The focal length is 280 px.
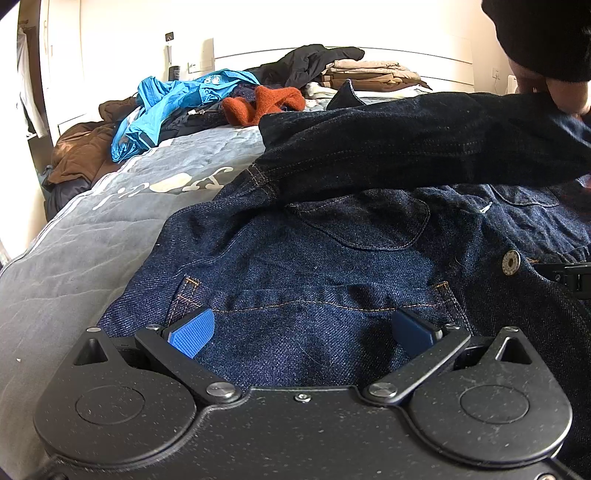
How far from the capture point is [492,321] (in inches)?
5.14

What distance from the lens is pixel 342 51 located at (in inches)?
42.13

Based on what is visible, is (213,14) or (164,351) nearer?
(164,351)

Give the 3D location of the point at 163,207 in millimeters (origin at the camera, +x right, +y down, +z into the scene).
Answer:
(-151, -40, 272)

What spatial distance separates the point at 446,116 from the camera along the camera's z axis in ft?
0.546

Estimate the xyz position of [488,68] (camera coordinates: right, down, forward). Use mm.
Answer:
(1314, -1245, 1332)

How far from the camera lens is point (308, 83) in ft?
3.557

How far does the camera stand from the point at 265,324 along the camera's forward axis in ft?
0.466

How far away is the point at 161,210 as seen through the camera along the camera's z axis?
0.267 metres

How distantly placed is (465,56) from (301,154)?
1.930 m

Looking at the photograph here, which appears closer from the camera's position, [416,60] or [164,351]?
[164,351]

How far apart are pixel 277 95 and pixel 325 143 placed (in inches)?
22.46

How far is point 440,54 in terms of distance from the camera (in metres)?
1.298

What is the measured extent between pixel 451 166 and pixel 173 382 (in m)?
0.207

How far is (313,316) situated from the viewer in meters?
0.144

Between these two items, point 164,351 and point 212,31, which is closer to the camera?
point 164,351

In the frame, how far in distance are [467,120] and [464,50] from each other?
1887 millimetres

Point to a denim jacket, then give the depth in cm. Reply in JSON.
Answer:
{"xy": [314, 281], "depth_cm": 17.1}
